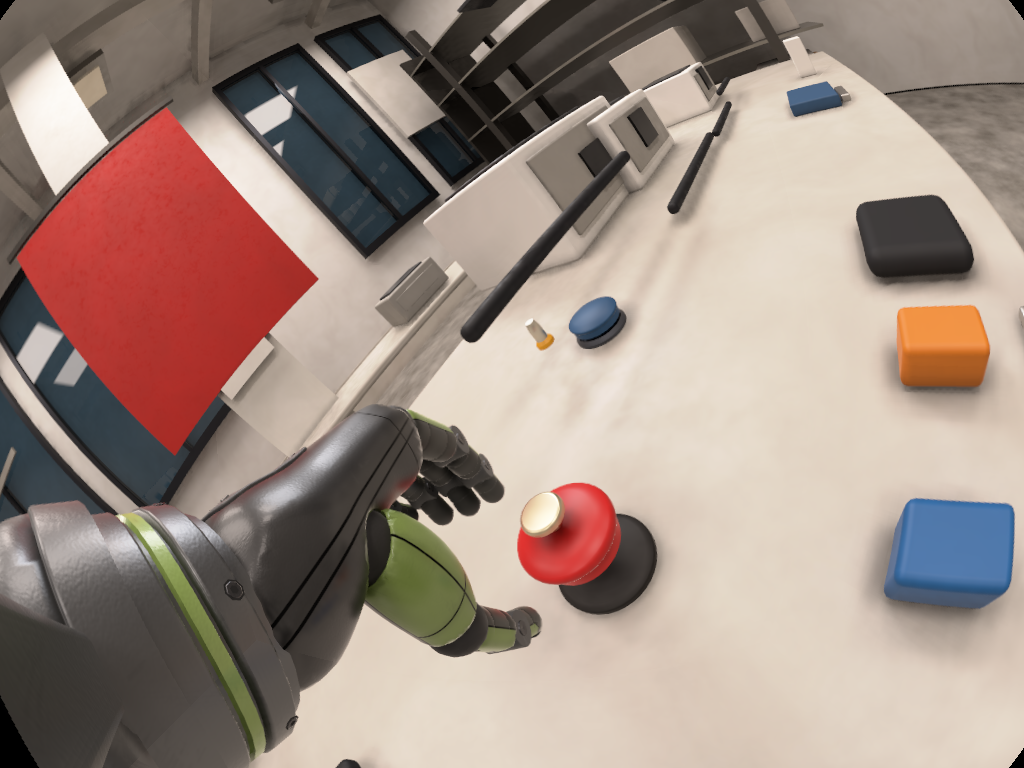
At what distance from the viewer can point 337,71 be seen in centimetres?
364.2

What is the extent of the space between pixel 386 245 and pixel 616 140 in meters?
3.895

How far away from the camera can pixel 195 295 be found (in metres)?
1.421

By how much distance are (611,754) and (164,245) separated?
2408 millimetres

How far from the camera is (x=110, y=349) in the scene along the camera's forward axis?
3.681 ft

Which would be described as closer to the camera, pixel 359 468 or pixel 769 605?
pixel 359 468

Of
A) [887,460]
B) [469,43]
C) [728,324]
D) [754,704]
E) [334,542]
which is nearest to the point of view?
[334,542]

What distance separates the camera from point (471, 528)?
557 millimetres

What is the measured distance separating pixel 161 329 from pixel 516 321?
1.802m

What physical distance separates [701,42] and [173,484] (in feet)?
24.419

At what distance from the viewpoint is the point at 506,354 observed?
35.82 inches

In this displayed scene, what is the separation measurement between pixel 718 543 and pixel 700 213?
0.784 m

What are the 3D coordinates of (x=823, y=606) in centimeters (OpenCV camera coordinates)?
(25.7, 18.3, 19.8)

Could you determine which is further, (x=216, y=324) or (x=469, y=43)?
(x=469, y=43)

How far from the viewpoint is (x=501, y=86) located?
175.33 inches

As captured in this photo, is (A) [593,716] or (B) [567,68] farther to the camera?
(B) [567,68]

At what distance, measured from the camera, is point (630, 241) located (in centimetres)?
91.5

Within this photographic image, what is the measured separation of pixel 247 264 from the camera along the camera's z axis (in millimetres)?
1588

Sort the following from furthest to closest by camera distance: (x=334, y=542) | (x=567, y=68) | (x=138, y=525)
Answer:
(x=567, y=68) > (x=334, y=542) > (x=138, y=525)

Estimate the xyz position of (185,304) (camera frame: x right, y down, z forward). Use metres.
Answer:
(-1.658, -0.404, 1.390)

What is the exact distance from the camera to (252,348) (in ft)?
5.357

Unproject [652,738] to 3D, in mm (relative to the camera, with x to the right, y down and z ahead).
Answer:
(120, 304, 207)

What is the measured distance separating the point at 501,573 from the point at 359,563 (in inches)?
17.21
